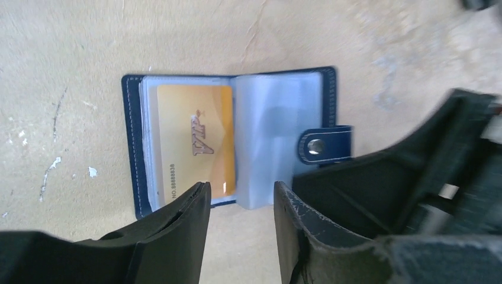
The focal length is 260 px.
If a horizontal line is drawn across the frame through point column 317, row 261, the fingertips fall above it.
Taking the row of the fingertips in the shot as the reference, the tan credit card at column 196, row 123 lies above it.
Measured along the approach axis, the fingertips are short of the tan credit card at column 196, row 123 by 5.6 centimeters.
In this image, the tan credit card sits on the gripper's left.
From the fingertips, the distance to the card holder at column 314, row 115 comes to 7.2 centimeters.
